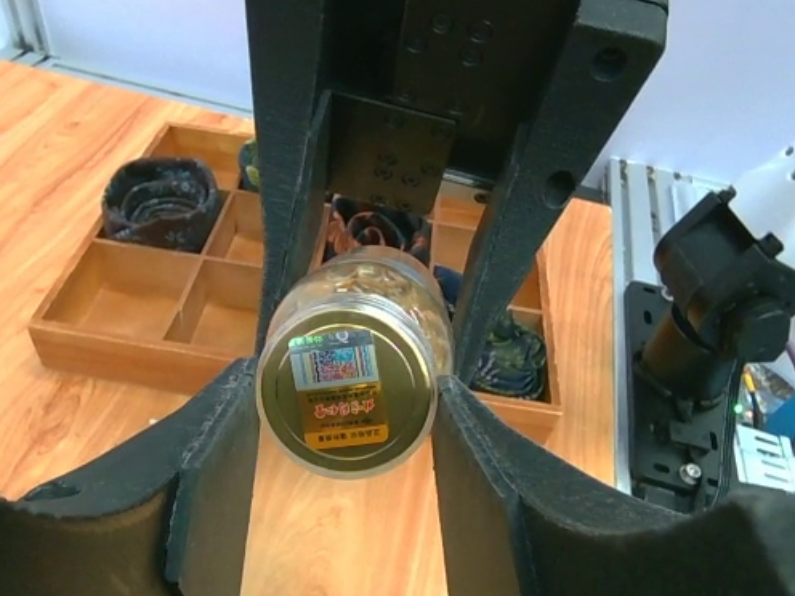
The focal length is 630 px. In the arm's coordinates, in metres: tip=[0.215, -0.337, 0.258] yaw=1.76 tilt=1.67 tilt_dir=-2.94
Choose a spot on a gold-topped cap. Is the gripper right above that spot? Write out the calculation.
Gold-topped cap: at (345, 402)
Spot straight below the gripper: (348, 381)
Offset right in the picture ≈ 0.000 m
Offset up in the picture ≈ -0.013 m
Picture right, in the arm's axes = (cos(yaw), sin(yaw)) = (cos(1.76), sin(1.76)) = (-0.188, 0.982)
Picture up, in the arm's axes = (-sin(yaw), cos(yaw)) = (-0.982, -0.188)
Move = offset right × picture right + offset up × picture up = 0.000 × (-0.188, 0.982) + (-0.013) × (-0.982, -0.188) = (0.013, 0.002) m
Target = tip + move = (0.215, -0.337) + (0.013, 0.002) = (0.228, -0.335) m
Length of the move = √(0.013² + 0.002²) = 0.013 m
Lined up (within 0.02 m)? 0.013 < 0.02, so yes
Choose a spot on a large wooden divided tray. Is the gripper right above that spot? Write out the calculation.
Large wooden divided tray: at (135, 351)
Spot straight below the gripper: (348, 381)
Offset right in the picture ≈ -0.129 m
Offset up in the picture ≈ 0.168 m
Picture right, in the arm's axes = (cos(yaw), sin(yaw)) = (cos(1.76), sin(1.76)) = (-0.188, 0.982)
Picture up, in the arm's axes = (-sin(yaw), cos(yaw)) = (-0.982, -0.188)
Move = offset right × picture right + offset up × picture up = -0.129 × (-0.188, 0.982) + 0.168 × (-0.982, -0.188) = (-0.141, -0.158) m
Target = tip + move = (0.215, -0.337) + (-0.141, -0.158) = (0.074, -0.495) m
Length of the move = √((-0.141)² + (-0.158)²) = 0.212 m
Lined up (within 0.02 m)? 0.212 ≥ 0.02, so no
